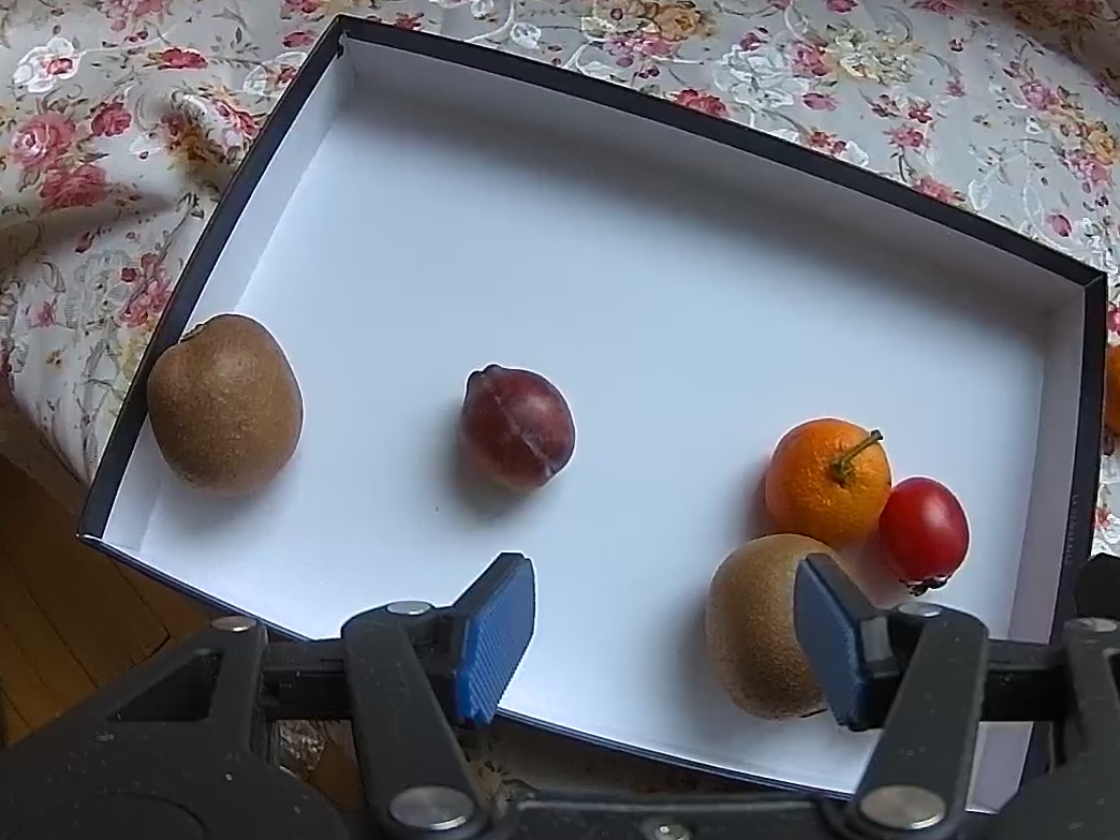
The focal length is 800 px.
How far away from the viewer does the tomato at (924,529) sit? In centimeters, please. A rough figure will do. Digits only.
26

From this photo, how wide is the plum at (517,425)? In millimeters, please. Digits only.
37

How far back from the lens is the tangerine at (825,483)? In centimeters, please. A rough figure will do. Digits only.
25

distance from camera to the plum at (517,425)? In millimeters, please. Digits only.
244

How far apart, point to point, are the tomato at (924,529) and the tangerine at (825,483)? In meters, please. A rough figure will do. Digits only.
0.04

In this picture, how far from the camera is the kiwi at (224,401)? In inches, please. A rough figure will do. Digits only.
8

